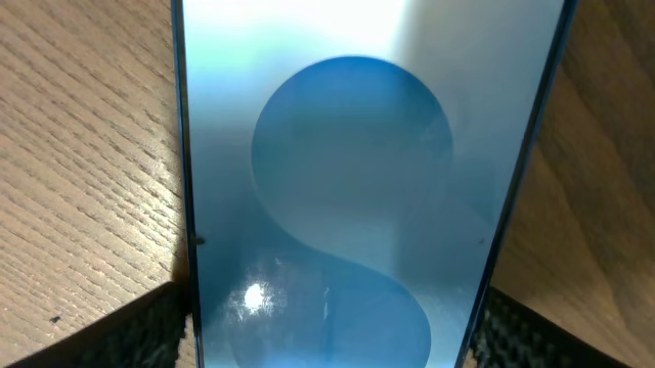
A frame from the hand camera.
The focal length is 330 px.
In this image, the depth of pixel (254, 46) is roughly 2.8in.
Along the camera's viewing axis, pixel (203, 111) is 3.0in out.
Pixel (425, 47) has a depth from the camera of 2.8in.
From the look of it, pixel (243, 170) is 3.2in from the camera.
